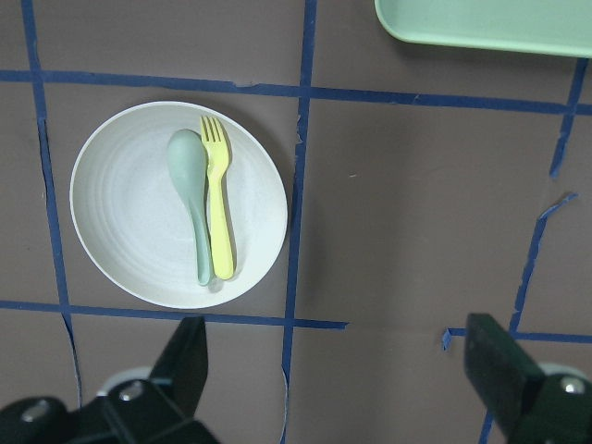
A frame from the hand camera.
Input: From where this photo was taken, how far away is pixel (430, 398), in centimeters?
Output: 49.2 centimeters
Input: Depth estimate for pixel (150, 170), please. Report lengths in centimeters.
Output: 40.8 centimeters
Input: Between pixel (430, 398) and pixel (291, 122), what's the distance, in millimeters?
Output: 344 millimeters
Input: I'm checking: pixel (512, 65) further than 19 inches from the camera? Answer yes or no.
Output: no
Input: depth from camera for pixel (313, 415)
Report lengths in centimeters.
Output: 50.0 centimeters
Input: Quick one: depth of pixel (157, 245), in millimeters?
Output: 431 millimeters
